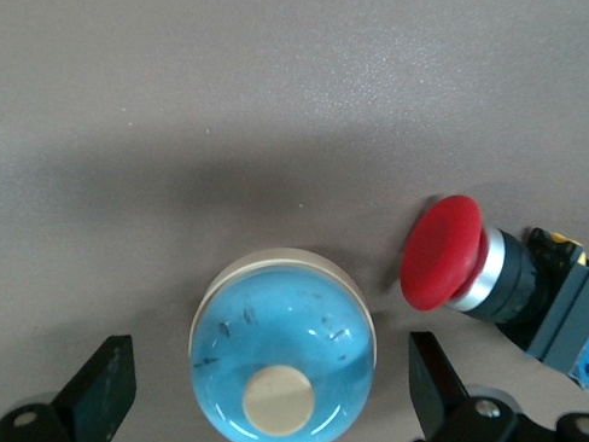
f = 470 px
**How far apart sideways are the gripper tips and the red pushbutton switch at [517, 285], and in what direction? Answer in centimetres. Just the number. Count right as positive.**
7

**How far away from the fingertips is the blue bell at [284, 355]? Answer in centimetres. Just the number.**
3

